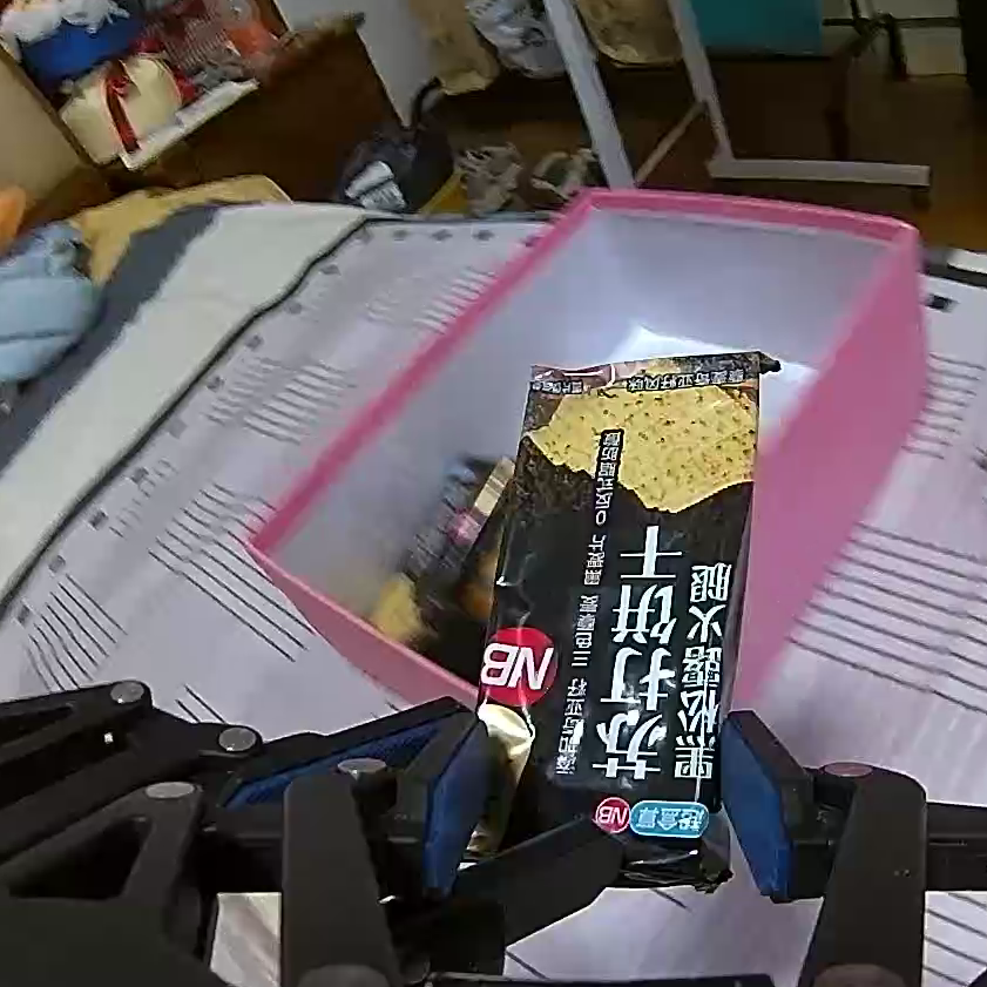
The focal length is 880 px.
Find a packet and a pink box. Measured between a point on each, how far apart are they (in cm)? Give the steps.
Packet: pixel (607, 674), depth ≈ 14.3 cm
Pink box: pixel (640, 271), depth ≈ 51.0 cm
Difference in the image plane ≈ 18.2 cm
Depth difference = 51.0 - 14.3 = 36.7 cm
Distance = √(difference in the image plane² + depth difference²) = √(18.2² + 36.7²) = 41.0 cm
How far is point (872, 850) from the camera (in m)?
0.078
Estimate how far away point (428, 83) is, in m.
1.789
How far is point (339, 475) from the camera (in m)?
0.415
